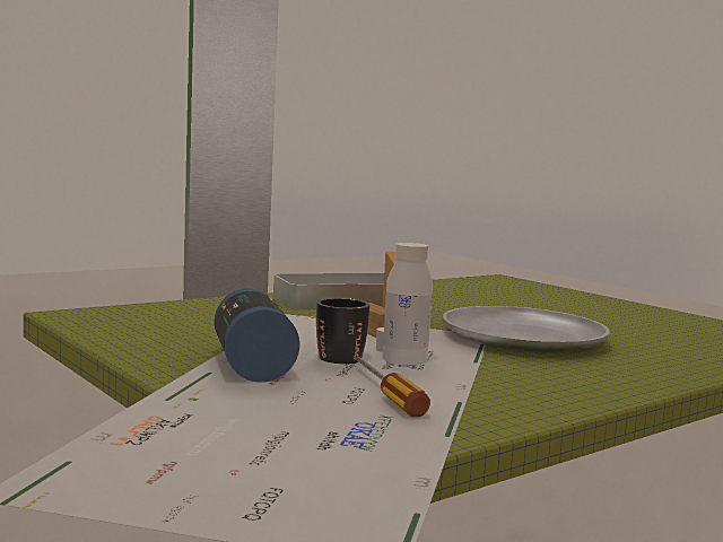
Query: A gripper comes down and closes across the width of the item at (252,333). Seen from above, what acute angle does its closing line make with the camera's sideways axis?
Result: 16 deg.
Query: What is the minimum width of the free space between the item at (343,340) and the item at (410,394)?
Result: 2 cm.
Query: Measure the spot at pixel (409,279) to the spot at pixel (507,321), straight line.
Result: 26 cm.
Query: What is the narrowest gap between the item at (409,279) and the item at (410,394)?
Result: 4 cm.
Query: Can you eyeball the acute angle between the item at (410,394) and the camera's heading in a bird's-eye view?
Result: 20 deg.
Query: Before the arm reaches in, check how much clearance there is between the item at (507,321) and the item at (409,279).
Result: 7 cm.
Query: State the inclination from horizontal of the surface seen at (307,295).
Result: 90 deg.
